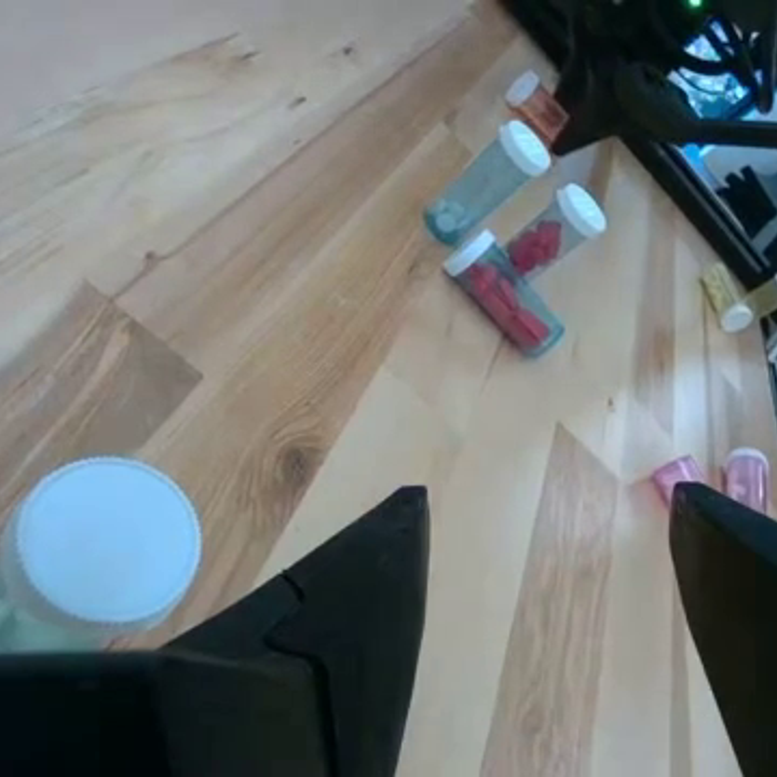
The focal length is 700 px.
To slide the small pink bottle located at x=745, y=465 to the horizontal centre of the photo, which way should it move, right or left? left
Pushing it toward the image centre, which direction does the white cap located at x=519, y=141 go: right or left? left
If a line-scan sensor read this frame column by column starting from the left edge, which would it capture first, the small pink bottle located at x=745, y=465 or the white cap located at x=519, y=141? the white cap
